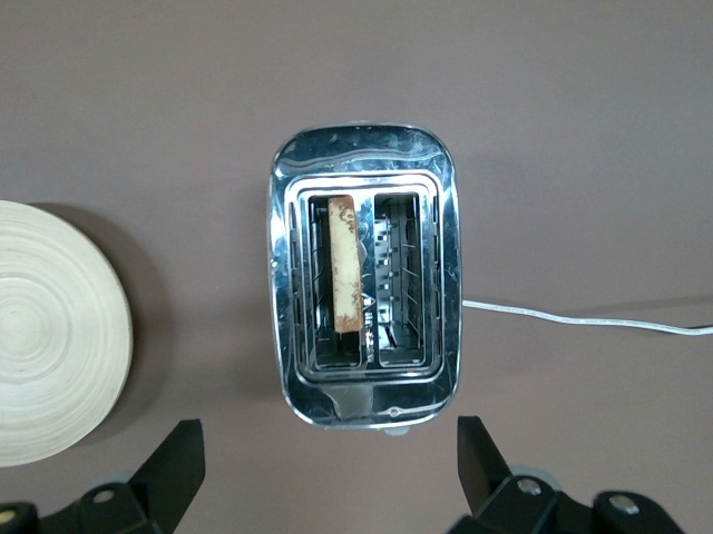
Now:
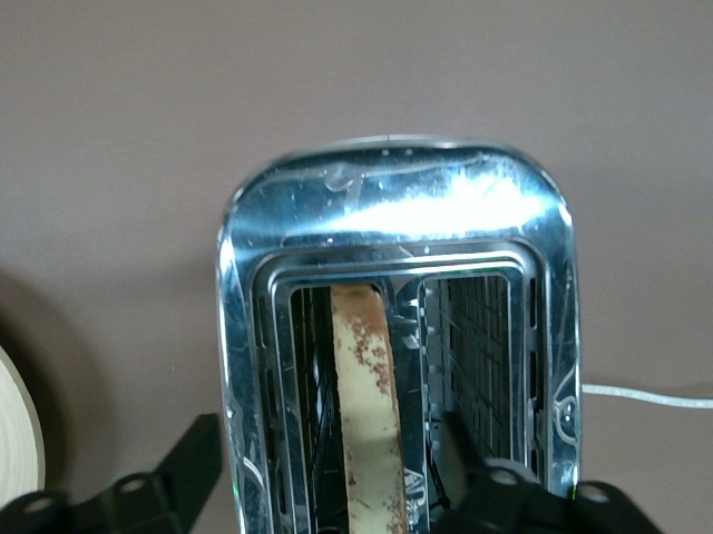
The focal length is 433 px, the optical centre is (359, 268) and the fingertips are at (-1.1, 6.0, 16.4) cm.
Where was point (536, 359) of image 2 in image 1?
[437, 240]
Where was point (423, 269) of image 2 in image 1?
[377, 189]
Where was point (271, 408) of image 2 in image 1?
[294, 263]
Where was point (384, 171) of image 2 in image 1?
[357, 137]
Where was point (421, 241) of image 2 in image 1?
[375, 174]
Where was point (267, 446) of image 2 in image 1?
[292, 282]
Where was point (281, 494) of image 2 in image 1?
[298, 313]
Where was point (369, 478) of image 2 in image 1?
[344, 274]
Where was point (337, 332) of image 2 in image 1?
[330, 209]
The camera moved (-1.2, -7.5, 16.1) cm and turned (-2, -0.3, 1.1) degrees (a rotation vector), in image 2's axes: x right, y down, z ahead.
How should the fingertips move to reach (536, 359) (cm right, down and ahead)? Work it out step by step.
Match in image 1: (437, 240)
Lens distortion: small
Without the rotation = (437, 240) rotated by (2, 0.3, -1.1) degrees = (439, 223)
Disparity in y = 223 − 359 = -136 px
Pixels from centre = 223 − 268 = -45 px
Depth = (focal length × move down − pixels from centre × move ahead) / disparity = (433 × (-7.5) − (-45) × 16.1) / (-136) = (-3247.5 − (-724.5)) / (-136) = -2523 / (-136) = 18.6 cm
Right of the camera = (x − centre x) × depth / focal length = (536 − 359) × 18.6 / 433 = 7.6 cm
Down from the camera = (y − centre y) × depth / focal length = (359 − 268) × 18.6 / 433 = 3.9 cm
From the fingertips = (right, down, depth) − fingertips = (7.6, 3.9, 18.6) − (-1.1, 6.0, 16.4) = (8.7, -2.1, 2.2) cm
Would the fingertips close on that exact spot? no
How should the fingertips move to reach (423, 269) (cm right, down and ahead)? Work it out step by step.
Match in image 1: (377, 189)
Lens distortion: small
Without the rotation = (377, 189) rotated by (2, 0.3, -1.1) degrees = (378, 173)
Disparity in y = 173 − 269 = -96 px
Pixels from centre = 173 − 268 = -95 px
Depth = (focal length × move down − pixels from centre × move ahead) / disparity = (433 × (-7.5) − (-95) × 16.1) / (-96) = (-3247.5 − (-1529.5)) / (-96) = -1718 / (-96) = 17.9 cm
Right of the camera = (x − centre x) × depth / focal length = (423 − 359) × 17.9 / 433 = 2.6 cm
Down from the camera = (y − centre y) × depth / focal length = (269 − 268) × 17.9 / 433 = 0.0 cm
From the fingertips = (right, down, depth) − fingertips = (2.6, 0.0, 17.9) − (-1.1, 6.0, 16.4) = (3.7, -6.0, 1.5) cm
Would the fingertips close on that exact spot? no
